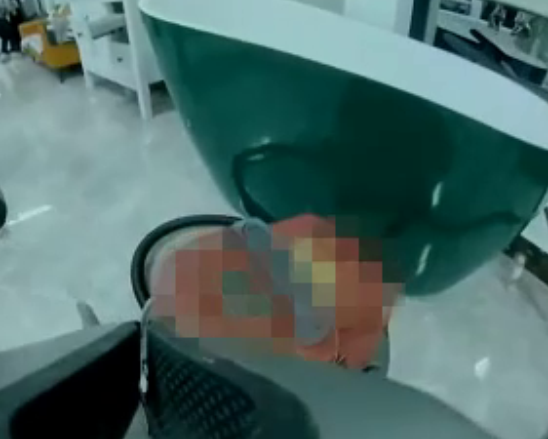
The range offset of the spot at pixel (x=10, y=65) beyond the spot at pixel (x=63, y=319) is 5.9 ft.
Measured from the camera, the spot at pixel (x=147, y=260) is 2.5 ft away.
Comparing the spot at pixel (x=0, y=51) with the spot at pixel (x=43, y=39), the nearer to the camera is the spot at pixel (x=43, y=39).
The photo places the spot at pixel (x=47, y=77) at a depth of 6.6 ft.
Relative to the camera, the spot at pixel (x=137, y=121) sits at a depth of 4.7 ft.
